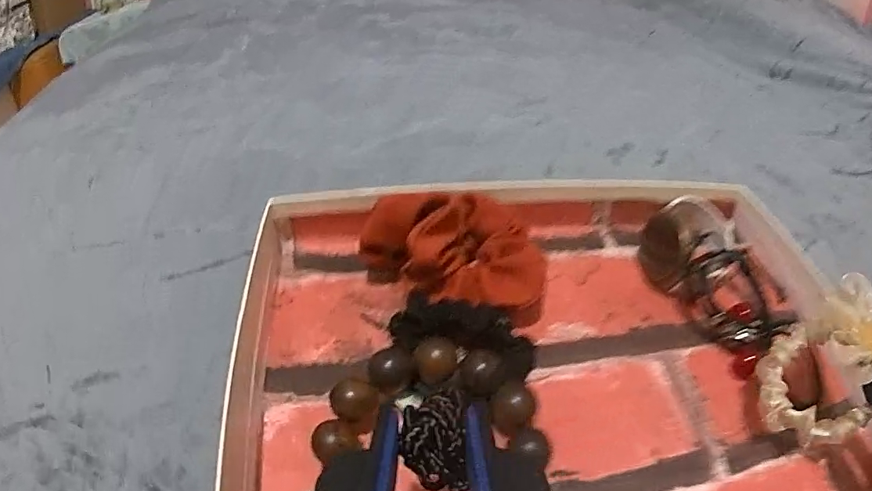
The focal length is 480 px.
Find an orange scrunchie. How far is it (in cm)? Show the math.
Pixel: (452, 244)
Edges: (367, 219), (545, 273)
Size in the image = sqrt((545 - 367)^2 + (273 - 219)^2) = 186 px
Physical size: about 9.2 cm
Depth = focal length * physical size / size in the image = 480 * 9.2 / 186 = 23.7 cm
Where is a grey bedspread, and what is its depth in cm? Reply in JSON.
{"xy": [91, 336], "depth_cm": 23.3}
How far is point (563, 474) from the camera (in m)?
0.187
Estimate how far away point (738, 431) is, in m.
0.197
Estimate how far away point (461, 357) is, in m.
0.206
